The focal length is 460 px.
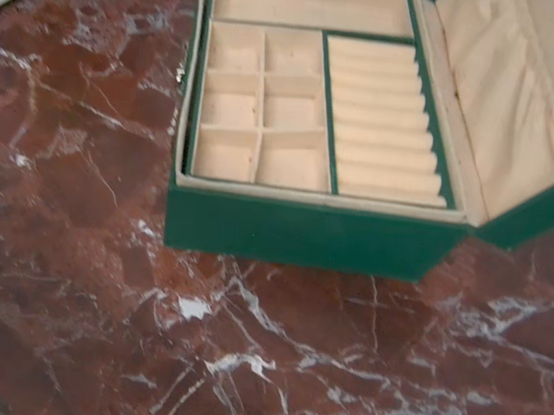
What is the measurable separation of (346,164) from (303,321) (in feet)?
0.311

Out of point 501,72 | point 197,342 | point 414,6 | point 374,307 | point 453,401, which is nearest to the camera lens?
point 197,342

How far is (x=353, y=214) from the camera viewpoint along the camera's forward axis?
0.959ft

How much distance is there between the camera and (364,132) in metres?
0.335

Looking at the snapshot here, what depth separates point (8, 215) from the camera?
0.964 ft

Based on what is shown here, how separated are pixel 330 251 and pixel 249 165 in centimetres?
7.4

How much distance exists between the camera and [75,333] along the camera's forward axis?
259 mm

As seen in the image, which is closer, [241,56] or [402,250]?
[402,250]

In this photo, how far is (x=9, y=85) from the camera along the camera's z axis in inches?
14.39

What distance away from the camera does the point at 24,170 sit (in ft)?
1.049

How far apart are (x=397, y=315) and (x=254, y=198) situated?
0.403 feet

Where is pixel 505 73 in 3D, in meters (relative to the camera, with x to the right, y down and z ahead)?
(0.131, -0.072, 0.351)

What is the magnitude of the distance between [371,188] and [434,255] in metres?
0.058

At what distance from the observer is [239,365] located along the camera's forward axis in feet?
0.911

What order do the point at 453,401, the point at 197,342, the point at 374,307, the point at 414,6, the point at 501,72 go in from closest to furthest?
the point at 197,342, the point at 453,401, the point at 374,307, the point at 501,72, the point at 414,6

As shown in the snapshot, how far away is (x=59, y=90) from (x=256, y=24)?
166 millimetres

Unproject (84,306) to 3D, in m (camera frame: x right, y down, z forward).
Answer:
(-0.121, 0.058, 0.271)

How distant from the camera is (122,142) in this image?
0.358 meters

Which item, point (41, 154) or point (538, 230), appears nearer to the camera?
point (538, 230)

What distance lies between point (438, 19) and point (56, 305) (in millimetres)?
359

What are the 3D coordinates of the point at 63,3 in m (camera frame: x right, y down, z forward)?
(-0.208, -0.189, 0.443)

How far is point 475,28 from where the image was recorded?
0.389 m

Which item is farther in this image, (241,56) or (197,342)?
(241,56)
